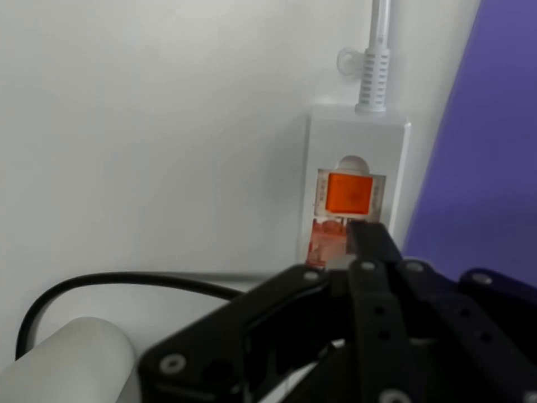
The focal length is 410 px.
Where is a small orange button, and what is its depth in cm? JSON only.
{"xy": [348, 186], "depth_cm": 20.2}
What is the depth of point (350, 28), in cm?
21.2
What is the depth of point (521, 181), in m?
0.225
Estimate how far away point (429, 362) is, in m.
0.090
